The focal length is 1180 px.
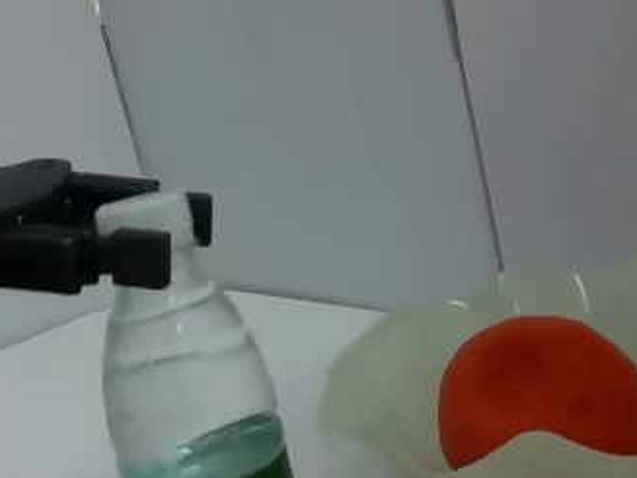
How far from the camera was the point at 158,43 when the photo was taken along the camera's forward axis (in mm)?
910

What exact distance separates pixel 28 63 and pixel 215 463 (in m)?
0.619

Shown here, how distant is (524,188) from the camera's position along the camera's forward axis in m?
0.665

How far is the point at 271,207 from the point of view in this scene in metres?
0.863

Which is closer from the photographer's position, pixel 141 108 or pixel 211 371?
pixel 211 371

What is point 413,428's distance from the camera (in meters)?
0.545

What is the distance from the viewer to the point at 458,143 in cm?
69.3

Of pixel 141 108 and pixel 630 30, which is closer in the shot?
pixel 630 30

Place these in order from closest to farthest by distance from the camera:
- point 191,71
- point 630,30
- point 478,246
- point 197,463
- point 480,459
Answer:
point 197,463 → point 480,459 → point 630,30 → point 478,246 → point 191,71

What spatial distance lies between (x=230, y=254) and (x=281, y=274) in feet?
0.210

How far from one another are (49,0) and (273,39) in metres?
0.242

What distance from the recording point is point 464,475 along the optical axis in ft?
1.447

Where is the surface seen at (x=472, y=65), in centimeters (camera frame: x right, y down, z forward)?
(8.4, -9.5, 66.6)

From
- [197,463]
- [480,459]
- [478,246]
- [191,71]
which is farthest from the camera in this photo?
[191,71]

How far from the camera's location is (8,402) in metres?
0.800

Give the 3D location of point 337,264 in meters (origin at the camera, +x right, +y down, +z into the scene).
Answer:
(0.014, 0.018, 0.823)

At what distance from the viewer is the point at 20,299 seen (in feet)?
3.091

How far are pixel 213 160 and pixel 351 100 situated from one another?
182mm

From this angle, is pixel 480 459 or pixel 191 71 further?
pixel 191 71

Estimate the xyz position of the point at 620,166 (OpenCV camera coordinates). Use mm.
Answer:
(150, -36, 611)

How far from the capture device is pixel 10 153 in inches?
36.56

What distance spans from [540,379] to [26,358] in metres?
0.513

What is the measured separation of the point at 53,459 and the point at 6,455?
0.042 m
